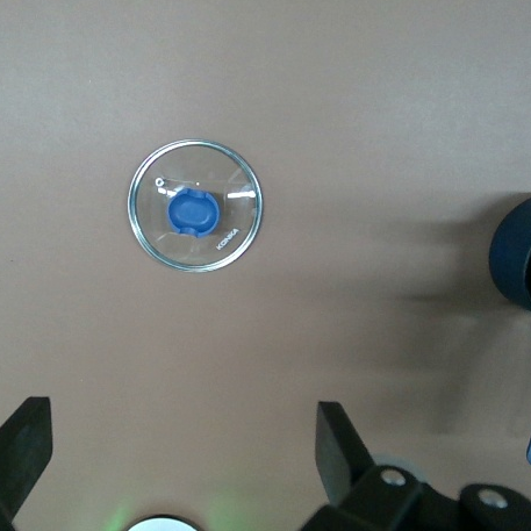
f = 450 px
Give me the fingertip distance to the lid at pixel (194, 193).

The gap from the gripper tips to the lid at pixel (194, 193) is around 386 mm.

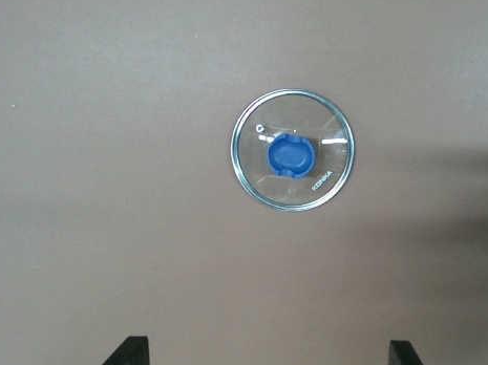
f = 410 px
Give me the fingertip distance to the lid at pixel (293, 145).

The gap from the gripper tips to the lid at pixel (293, 145) is around 381 mm.

